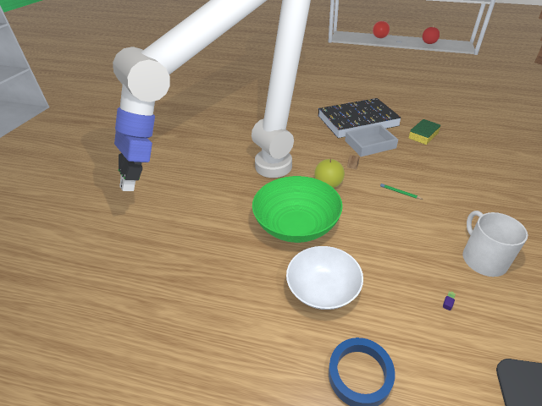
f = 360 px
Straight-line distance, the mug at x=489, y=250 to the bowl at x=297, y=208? 414mm
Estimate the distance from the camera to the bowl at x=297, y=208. 860mm
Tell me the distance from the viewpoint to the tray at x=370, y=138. 1090mm
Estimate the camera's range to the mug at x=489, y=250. 656mm
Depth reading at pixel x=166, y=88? 697mm
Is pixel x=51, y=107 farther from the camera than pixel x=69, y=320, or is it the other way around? pixel x=51, y=107
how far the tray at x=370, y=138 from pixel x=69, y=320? 886mm
